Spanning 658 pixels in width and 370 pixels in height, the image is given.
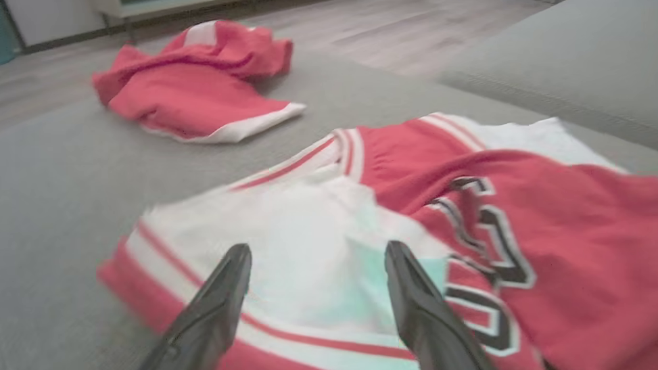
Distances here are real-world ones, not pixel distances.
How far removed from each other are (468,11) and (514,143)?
2.723 metres

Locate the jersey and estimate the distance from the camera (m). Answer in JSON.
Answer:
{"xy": [590, 246], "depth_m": 0.147}

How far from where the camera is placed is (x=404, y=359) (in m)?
0.125

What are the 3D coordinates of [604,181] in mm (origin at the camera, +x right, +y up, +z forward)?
(134, 2, 167)

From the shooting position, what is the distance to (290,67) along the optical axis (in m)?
0.441

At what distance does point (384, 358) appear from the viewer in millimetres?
126

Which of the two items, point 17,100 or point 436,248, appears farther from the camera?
point 17,100

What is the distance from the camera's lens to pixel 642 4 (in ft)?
3.095

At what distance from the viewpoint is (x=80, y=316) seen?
6.53 inches

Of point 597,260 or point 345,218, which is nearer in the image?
point 597,260

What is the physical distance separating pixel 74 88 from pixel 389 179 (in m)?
1.643

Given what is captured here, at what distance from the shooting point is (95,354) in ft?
0.491

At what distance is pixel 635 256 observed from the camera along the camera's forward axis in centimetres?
13.3

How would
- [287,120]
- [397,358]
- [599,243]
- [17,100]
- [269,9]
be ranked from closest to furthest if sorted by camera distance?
[397,358] < [599,243] < [287,120] < [17,100] < [269,9]

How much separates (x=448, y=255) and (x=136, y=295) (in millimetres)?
146

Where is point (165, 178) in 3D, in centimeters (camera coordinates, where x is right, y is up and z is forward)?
(-12.3, 0.5, 24.7)

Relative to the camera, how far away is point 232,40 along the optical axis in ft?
1.185

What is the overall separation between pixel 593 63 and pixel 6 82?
2071 millimetres
